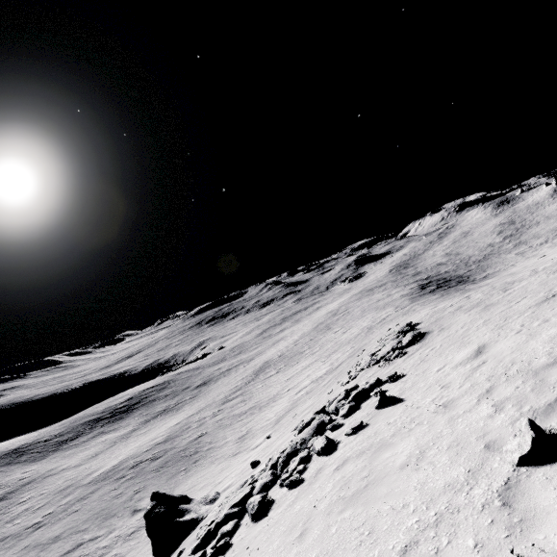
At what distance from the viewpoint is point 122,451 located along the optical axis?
35142 mm

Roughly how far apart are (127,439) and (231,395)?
15779mm

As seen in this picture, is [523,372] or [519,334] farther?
[519,334]

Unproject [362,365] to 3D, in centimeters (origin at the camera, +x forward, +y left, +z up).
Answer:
(2034, -564, -588)

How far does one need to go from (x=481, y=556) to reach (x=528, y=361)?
18.7ft

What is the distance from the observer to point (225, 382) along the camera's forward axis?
5180 centimetres

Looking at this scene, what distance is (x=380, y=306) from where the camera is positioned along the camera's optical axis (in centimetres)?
4593

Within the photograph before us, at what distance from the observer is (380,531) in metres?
4.97

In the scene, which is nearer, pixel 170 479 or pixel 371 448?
pixel 371 448

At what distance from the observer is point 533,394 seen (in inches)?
238

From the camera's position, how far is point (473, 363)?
31.9ft

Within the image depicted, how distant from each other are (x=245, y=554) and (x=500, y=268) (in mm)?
50640

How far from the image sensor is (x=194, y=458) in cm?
2463

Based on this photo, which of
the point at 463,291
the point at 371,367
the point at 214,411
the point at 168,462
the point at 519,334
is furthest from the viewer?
the point at 214,411

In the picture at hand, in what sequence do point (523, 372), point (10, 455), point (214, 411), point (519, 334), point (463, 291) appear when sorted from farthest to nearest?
1. point (10, 455)
2. point (214, 411)
3. point (463, 291)
4. point (519, 334)
5. point (523, 372)

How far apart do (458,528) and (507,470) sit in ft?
4.03

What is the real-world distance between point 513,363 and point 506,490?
486 centimetres

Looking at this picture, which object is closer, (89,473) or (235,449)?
(235,449)

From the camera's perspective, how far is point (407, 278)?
243 feet

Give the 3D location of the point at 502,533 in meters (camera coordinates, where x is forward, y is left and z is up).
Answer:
(3.65, -2.78, -3.17)

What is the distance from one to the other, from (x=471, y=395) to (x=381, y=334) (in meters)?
22.6

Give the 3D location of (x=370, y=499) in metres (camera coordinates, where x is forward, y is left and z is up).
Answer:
(5.99, -1.86, -4.45)

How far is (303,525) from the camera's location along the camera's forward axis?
6774 mm
